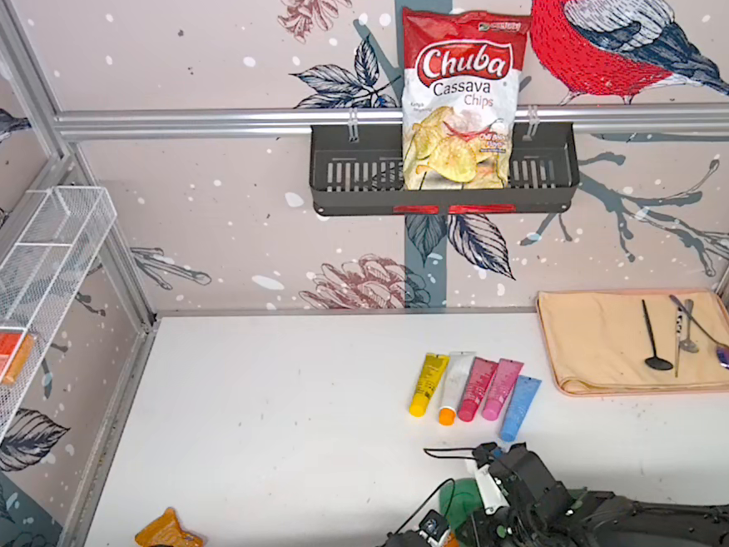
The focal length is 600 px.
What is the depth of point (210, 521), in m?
0.959
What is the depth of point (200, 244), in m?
1.166
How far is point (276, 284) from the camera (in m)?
1.236
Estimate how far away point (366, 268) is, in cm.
122.0
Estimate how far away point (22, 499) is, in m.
0.894
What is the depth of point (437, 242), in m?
1.179
